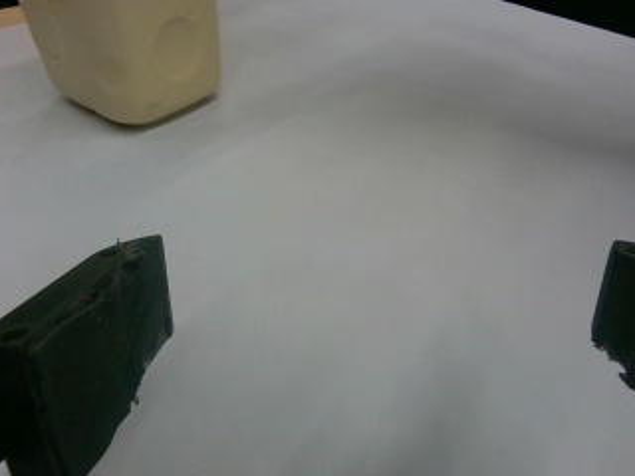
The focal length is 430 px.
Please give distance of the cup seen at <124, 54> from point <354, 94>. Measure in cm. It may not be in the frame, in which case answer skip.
15.5 centimetres.
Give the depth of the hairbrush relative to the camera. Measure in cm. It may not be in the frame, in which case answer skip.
skip
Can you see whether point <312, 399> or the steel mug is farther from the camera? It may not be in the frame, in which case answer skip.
skip
